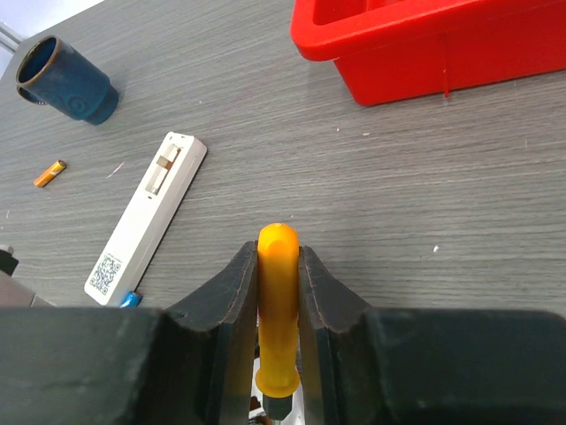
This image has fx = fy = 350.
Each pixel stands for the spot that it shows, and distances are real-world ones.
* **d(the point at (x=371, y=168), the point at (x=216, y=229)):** 5 inches.
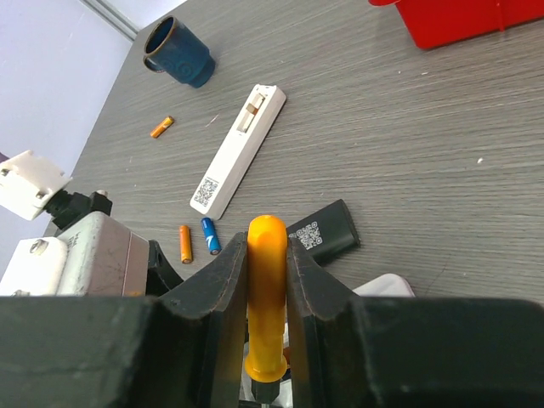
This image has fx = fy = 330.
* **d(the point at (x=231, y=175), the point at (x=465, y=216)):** 8 inches.
